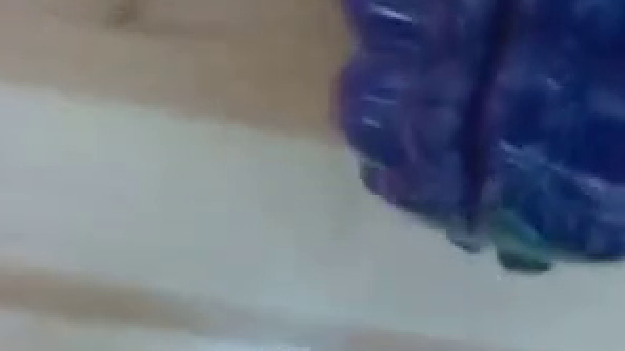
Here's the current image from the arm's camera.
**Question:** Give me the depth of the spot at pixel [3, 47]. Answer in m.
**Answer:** 0.112

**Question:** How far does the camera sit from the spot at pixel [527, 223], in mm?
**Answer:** 82

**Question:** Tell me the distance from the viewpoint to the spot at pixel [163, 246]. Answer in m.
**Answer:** 0.124

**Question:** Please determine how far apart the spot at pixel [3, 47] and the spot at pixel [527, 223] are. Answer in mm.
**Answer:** 81

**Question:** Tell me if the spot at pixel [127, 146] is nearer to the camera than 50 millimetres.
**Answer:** no

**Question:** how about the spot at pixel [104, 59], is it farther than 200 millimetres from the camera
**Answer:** no

